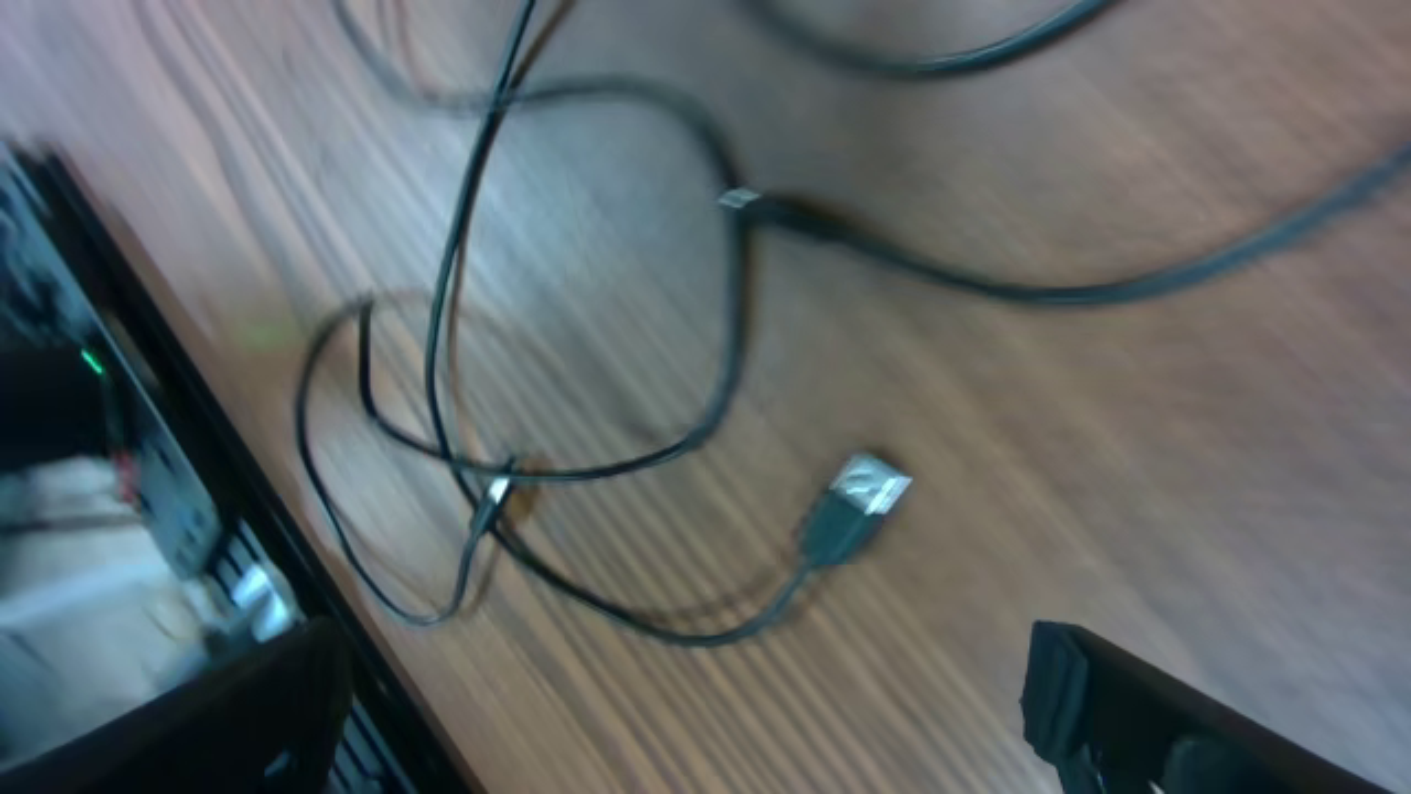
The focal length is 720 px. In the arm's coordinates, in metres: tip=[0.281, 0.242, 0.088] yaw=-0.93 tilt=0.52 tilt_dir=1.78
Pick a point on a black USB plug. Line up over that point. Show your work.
Black USB plug: at (854, 506)
Going straight down, the gripper lands at: (882, 458)
Offset right in the picture ≈ -0.005 m
Offset up in the picture ≈ -0.012 m
Picture right, in the arm's axes = (cos(yaw), sin(yaw)) = (cos(-0.93), sin(-0.93)) = (0.598, -0.802)
Picture up, in the arm's axes = (-sin(yaw), cos(yaw)) = (0.802, 0.598)
Move = offset right × picture right + offset up × picture up = -0.005 × (0.598, -0.802) + (-0.012) × (0.802, 0.598) = (-0.013, -0.003) m
Target = tip + move = (0.281, 0.242) + (-0.013, -0.003) = (0.268, 0.239) m
Length of the move = √((-0.013)² + (-0.003)²) = 0.013 m
Lined up before moving (within 0.02 m)? 0.013 < 0.02, so yes
